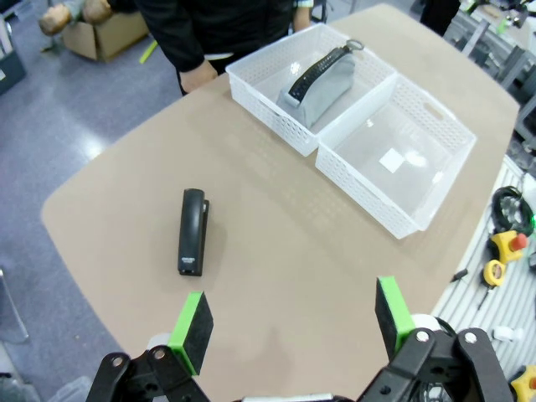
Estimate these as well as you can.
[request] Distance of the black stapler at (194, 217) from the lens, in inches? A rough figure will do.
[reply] 16 inches
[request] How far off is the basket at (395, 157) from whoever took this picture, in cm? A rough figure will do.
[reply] 55 centimetres
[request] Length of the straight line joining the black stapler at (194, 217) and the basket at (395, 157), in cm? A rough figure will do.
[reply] 39 centimetres
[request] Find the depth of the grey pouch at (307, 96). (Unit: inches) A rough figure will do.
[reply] 20 inches
